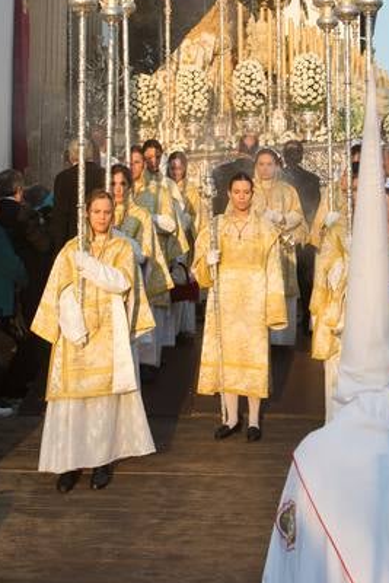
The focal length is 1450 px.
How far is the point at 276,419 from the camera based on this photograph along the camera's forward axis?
10.3 meters

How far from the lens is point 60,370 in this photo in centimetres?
860

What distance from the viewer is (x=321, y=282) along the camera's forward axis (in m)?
9.45

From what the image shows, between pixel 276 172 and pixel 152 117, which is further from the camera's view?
pixel 152 117

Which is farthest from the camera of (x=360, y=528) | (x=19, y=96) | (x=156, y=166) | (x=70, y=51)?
(x=70, y=51)

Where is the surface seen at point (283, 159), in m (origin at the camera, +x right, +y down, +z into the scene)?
(0.87, -1.29, 14.14)

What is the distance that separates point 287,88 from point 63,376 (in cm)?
1114

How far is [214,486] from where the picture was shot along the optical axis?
858 centimetres

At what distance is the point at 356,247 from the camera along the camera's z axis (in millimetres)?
4226

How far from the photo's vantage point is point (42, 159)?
53.2 feet

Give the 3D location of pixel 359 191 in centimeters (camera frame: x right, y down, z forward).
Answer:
(49, -30, 432)

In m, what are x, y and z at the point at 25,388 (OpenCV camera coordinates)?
(-1.30, 0.74, 11.30)

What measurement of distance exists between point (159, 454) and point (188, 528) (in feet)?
5.11

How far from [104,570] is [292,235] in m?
5.98

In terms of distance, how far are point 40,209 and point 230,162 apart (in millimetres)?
3637

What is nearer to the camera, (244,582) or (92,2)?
(244,582)

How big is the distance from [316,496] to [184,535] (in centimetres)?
396

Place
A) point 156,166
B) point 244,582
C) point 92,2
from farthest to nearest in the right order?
1. point 156,166
2. point 92,2
3. point 244,582

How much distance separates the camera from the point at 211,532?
7737 millimetres

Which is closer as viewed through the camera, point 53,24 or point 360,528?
point 360,528

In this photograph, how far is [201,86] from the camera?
1810 cm

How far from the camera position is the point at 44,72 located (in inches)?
655

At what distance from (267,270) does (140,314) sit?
4.33ft
